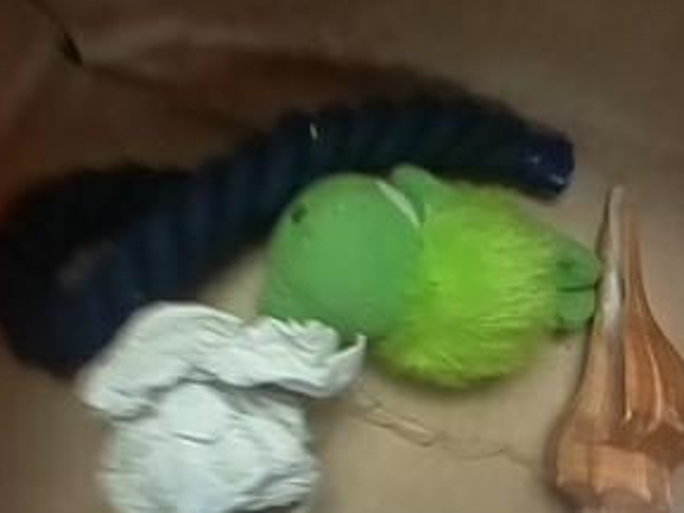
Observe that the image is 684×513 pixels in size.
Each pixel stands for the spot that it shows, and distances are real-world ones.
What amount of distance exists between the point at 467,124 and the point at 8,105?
4.42 inches

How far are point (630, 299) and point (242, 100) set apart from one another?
0.11 meters

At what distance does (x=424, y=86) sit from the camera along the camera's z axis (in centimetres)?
20.4

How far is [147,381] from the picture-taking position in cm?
14.9

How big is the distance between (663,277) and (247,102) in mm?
117

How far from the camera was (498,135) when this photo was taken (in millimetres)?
196

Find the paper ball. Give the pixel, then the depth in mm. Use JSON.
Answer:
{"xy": [204, 419], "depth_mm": 146}

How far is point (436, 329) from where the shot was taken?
0.557 feet

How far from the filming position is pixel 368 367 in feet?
0.65

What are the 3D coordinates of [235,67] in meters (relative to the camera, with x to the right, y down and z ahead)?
(-0.028, -0.050, 0.207)

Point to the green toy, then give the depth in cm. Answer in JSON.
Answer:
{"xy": [429, 275], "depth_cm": 16.9}

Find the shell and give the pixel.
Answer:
(630, 388)

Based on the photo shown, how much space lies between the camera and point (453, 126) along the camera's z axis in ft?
0.63

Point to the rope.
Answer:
(192, 223)

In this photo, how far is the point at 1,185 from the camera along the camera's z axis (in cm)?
20.0

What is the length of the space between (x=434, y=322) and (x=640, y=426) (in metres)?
0.05

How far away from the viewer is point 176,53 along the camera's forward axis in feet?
0.66

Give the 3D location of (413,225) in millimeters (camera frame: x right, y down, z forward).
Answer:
(15, -7, 171)

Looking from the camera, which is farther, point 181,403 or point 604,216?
point 604,216
